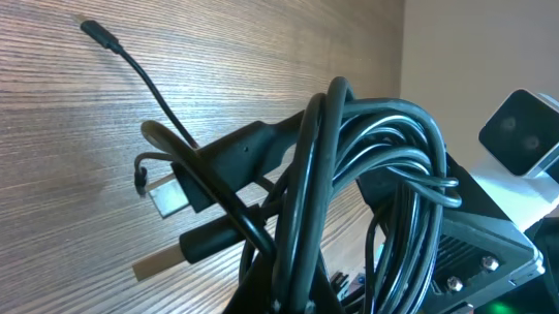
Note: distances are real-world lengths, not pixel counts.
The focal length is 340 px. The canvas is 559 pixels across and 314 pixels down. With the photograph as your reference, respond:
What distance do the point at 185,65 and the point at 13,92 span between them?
13.1 centimetres

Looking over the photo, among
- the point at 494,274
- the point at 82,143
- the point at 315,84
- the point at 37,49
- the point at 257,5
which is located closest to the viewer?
the point at 494,274

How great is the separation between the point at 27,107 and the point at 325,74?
40.6 centimetres

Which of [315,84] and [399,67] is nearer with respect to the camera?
[315,84]

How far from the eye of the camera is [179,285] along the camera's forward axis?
0.32 meters

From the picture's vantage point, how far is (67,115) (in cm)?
22.2

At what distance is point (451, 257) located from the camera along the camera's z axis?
168mm

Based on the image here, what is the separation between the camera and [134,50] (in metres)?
0.26

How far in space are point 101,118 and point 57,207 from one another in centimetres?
6.6

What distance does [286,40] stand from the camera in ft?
1.40

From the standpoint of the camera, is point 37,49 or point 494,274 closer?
point 494,274

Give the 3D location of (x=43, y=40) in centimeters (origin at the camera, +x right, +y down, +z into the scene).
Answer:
(-14.5, -7.2, 20.6)

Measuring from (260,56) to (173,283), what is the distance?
255 millimetres

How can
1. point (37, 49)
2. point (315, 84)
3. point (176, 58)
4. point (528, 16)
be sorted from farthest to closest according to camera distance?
point (528, 16) → point (315, 84) → point (176, 58) → point (37, 49)

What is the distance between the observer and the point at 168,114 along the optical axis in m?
0.29

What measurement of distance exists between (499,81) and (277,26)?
65.6cm

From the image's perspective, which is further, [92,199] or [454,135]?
[454,135]

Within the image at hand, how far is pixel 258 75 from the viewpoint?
15.16 inches

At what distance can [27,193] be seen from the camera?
0.21m

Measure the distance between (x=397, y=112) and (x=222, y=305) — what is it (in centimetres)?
33.8

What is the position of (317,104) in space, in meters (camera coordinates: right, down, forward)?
(0.010, -0.014, 0.090)

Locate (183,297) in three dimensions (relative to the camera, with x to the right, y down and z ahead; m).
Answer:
(-0.092, 0.135, 0.327)

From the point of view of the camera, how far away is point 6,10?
0.19m
